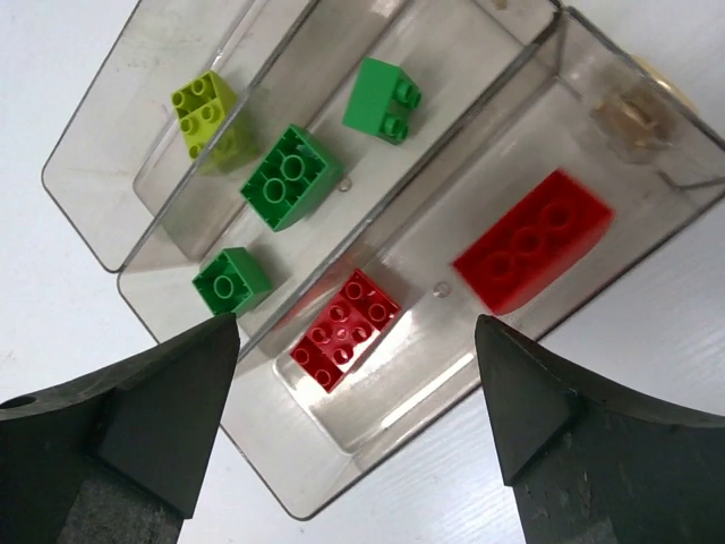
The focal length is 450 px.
### Counting items across the picture from one side, which side, left or right, should you count from for the green brick seen at (232, 283) to be counted before the green lego seen at (386, 95)?
Options: left | right
left

### If someone pokes the right side of the green lego seen at (386, 95) from the camera's perspective, does it slide farther or closer with respect to the green brick seen at (232, 283)?
Options: closer | farther
closer

